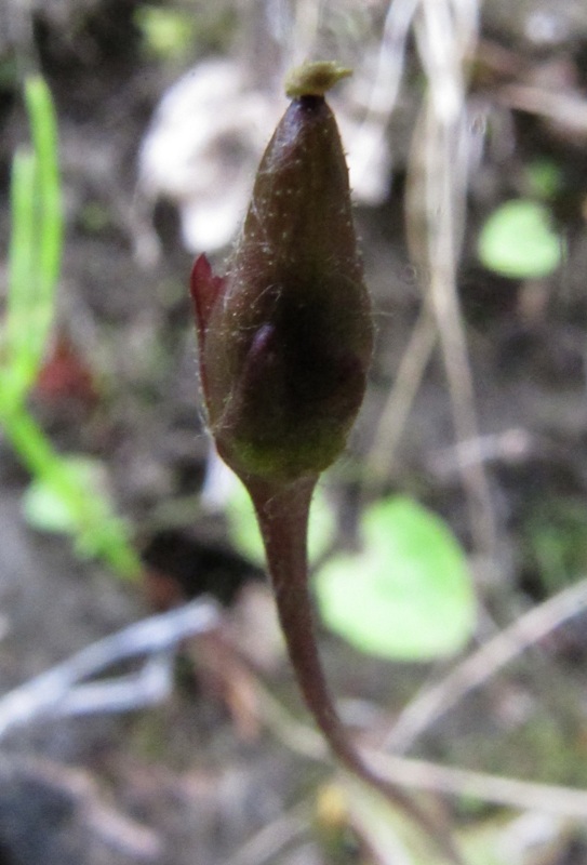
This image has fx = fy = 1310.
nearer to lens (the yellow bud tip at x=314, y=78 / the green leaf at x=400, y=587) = The yellow bud tip
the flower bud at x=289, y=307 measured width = 6mm
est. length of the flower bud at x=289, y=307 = 14mm
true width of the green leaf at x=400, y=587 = 9mm
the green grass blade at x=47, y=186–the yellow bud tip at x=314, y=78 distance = 36mm
